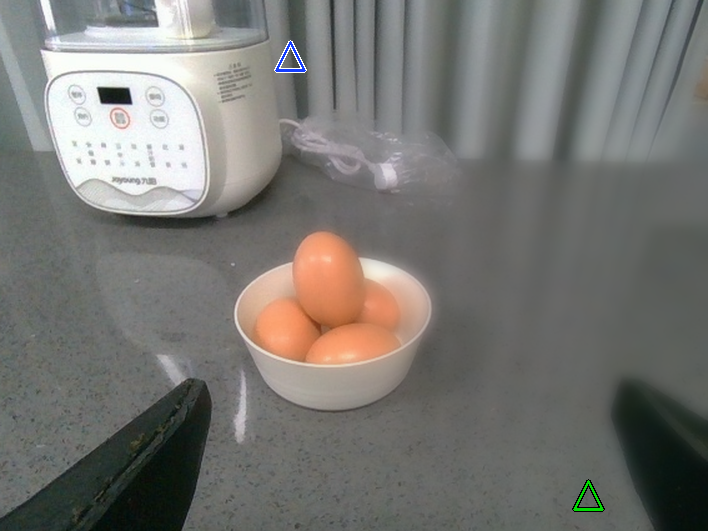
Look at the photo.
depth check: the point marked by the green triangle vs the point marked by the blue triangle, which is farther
The point marked by the blue triangle

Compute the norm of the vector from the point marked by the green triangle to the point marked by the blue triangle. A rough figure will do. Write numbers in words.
Sixty-three centimetres

